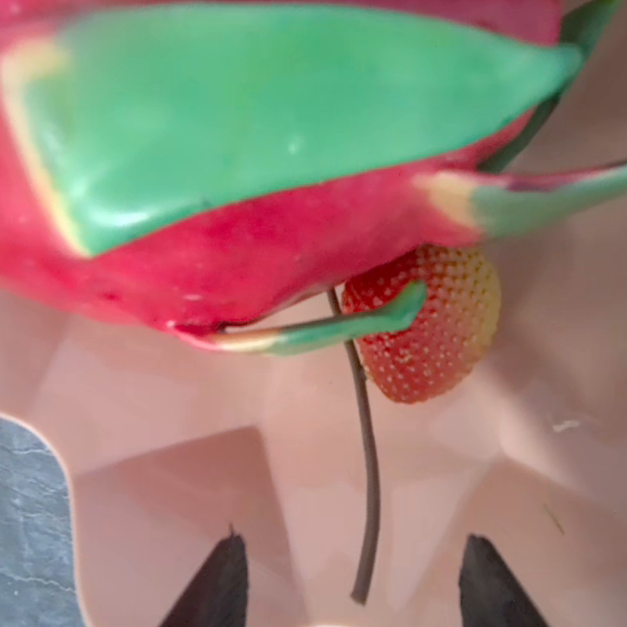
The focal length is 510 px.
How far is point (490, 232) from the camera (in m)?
0.084
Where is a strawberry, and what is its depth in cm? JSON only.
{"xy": [416, 361], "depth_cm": 11.4}
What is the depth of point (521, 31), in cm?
6.1
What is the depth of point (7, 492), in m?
0.216
